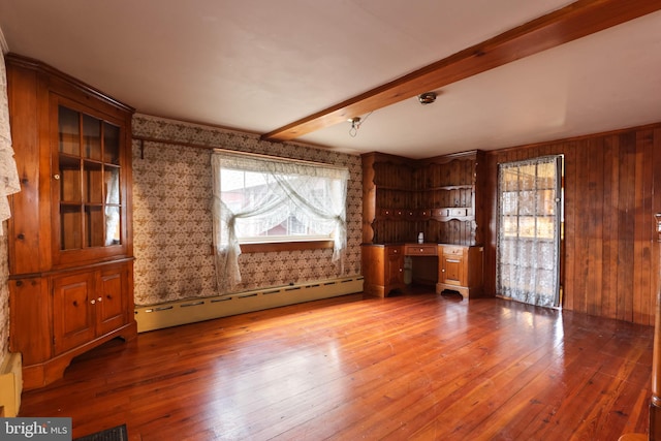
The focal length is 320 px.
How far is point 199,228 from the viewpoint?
3.79 m

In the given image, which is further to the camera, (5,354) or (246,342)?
(246,342)

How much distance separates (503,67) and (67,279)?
11.9 feet

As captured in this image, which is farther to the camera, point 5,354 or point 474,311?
point 474,311

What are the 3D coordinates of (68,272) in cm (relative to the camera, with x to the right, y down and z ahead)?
(-203, 40, 248)

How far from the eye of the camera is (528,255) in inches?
180

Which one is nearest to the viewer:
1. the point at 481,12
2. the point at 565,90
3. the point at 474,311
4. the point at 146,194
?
the point at 481,12

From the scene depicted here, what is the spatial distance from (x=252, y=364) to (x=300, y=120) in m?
2.46

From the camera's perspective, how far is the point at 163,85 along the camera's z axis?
8.58 feet

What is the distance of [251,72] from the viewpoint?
7.75ft

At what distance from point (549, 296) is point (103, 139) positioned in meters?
5.54

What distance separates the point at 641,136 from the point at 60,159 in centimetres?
583

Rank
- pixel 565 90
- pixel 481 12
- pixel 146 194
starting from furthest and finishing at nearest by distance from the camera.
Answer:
pixel 146 194, pixel 565 90, pixel 481 12

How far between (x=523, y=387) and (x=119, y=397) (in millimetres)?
2806

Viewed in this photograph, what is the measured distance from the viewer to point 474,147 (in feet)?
15.8

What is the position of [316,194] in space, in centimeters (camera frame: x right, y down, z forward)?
(-21, -39, 481)

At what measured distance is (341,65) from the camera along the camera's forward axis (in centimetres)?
224

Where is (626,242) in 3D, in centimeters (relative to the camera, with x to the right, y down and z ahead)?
(353, 26, 382)

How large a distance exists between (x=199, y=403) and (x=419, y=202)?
488 centimetres

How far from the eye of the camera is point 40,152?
7.55ft

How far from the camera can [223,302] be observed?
12.8 ft

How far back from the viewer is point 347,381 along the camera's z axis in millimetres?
2371

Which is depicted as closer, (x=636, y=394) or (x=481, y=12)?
(x=481, y=12)
